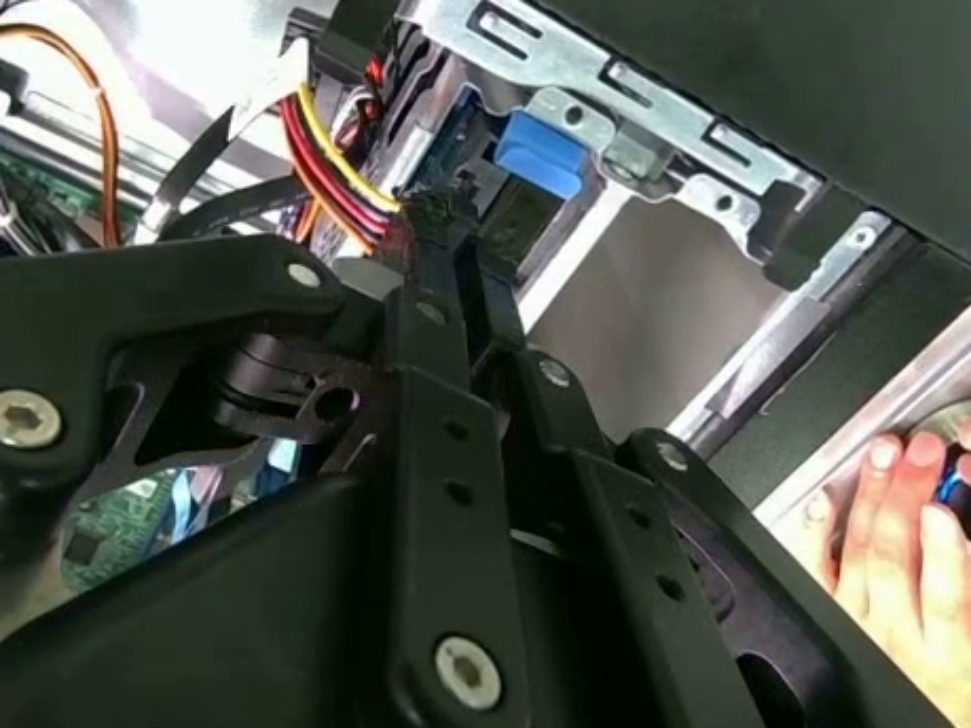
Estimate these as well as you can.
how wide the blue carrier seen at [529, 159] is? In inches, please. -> 0.5
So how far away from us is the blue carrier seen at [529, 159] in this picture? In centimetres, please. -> 15.4
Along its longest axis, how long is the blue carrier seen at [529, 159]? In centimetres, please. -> 1.7
